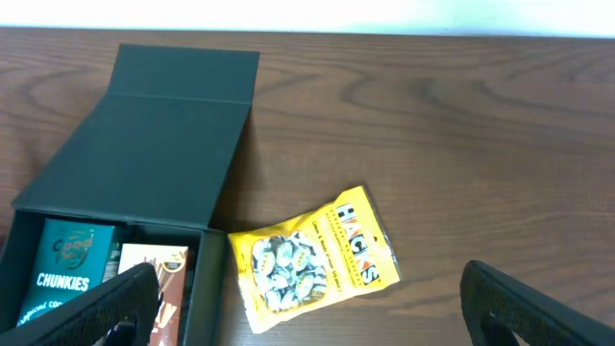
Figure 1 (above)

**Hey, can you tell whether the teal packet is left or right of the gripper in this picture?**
Left

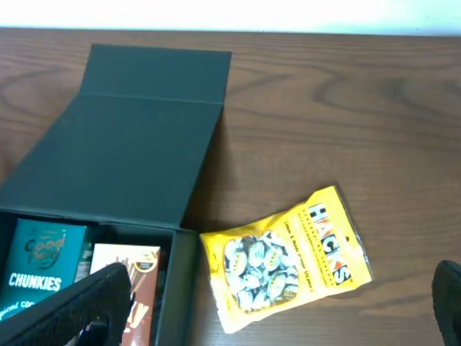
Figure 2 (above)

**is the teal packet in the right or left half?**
Left

